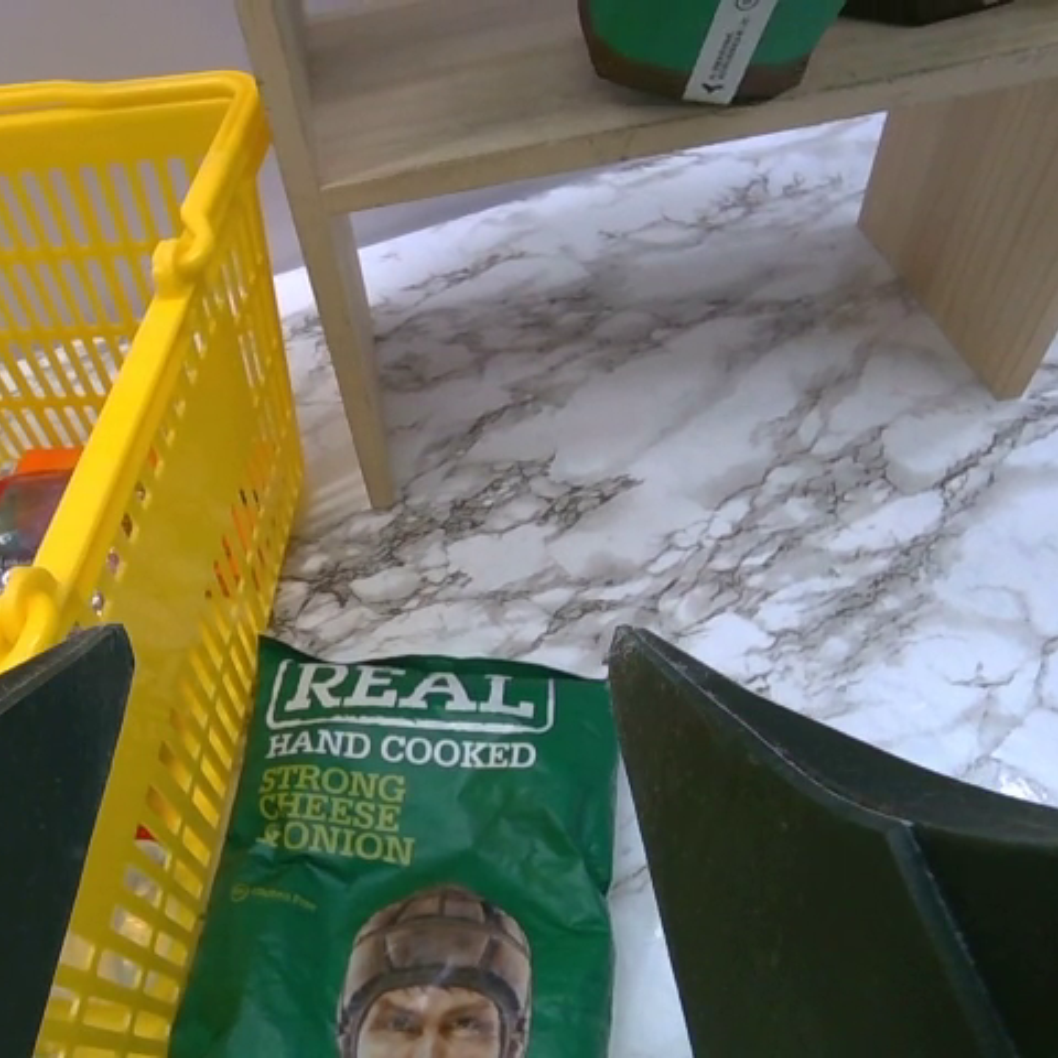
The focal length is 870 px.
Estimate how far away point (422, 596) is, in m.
0.493
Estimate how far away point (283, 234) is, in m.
0.681
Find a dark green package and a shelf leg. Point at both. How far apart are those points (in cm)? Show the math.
Dark green package: pixel (408, 904), depth ≈ 34.9 cm
Shelf leg: pixel (981, 208), depth ≈ 49.8 cm
Offset across the image ≈ 47.8 cm
Depth offset = 49.8 − 34.9 = 14.9 cm
Total distance = √(offset across the image² + depth offset²) = √(47.8² + 14.9²) = 50.1 cm
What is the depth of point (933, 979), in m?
0.062
